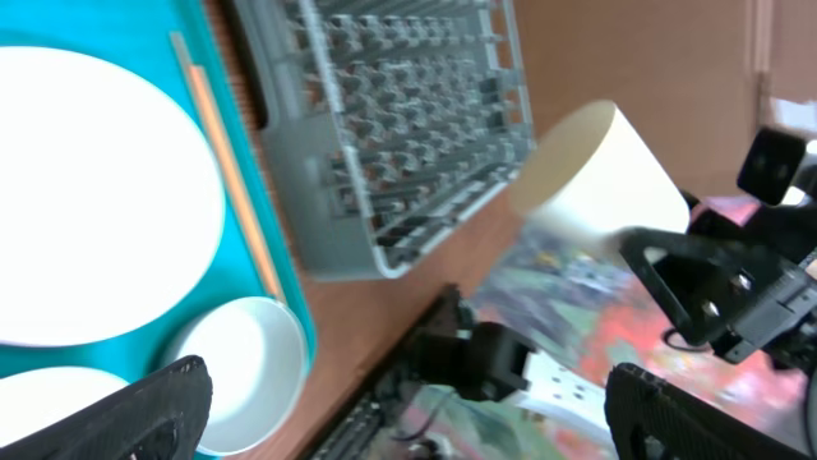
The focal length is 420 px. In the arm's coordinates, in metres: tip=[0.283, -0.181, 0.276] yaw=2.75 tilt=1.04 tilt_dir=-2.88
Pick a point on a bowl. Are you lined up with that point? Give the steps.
Bowl: at (248, 339)
Where the gripper would land if it went straight down: (47, 304)
Error right in the image ≈ 0.146 m
Error up in the image ≈ -0.040 m
Image right, in the arm's axes = (cos(yaw), sin(yaw)) = (cos(2.75), sin(2.75)) = (-0.924, 0.382)
Image up, in the arm's axes = (-sin(yaw), cos(yaw)) = (-0.382, -0.924)
Move = error right * image right + error up * image up = 0.146 * (-0.924, 0.382) + (-0.040) * (-0.382, -0.924) = (-0.120, 0.093) m
Target = tip + move = (0.283, -0.181) + (-0.120, 0.093) = (0.163, -0.088) m
Length of the move = sqrt((-0.120)^2 + 0.093^2) = 0.152 m
Lined up (within 0.02 m)? 0.152 >= 0.02, so no
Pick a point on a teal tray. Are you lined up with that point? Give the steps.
Teal tray: at (118, 31)
Where the gripper would land if it went straight down: (47, 304)
Error right in the image ≈ 0.025 m
Error up in the image ≈ 0.198 m
Image right, in the arm's axes = (cos(yaw), sin(yaw)) = (cos(2.75), sin(2.75)) = (-0.924, 0.382)
Image up, in the arm's axes = (-sin(yaw), cos(yaw)) = (-0.382, -0.924)
Move = error right * image right + error up * image up = 0.025 * (-0.924, 0.382) + 0.198 * (-0.382, -0.924) = (-0.099, -0.173) m
Target = tip + move = (0.283, -0.181) + (-0.099, -0.173) = (0.184, -0.354) m
Length of the move = sqrt((-0.099)^2 + (-0.173)^2) = 0.199 m
Lined up (within 0.02 m)? 0.199 >= 0.02, so no
